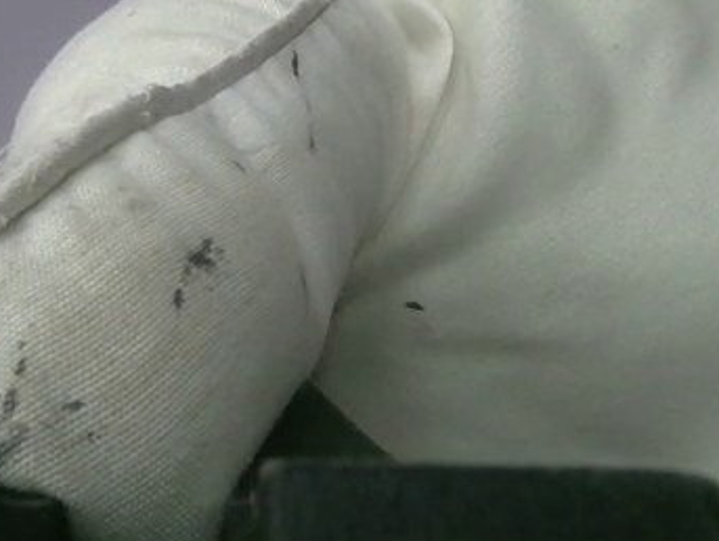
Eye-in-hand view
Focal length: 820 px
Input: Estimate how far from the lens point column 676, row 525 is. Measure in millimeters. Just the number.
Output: 35
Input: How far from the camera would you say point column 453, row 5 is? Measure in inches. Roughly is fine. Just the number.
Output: 6
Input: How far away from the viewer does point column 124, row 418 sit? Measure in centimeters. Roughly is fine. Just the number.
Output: 7
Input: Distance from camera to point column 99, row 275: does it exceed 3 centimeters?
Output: yes
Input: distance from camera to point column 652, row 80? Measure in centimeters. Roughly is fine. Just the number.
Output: 17
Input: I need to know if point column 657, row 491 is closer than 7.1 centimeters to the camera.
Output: yes
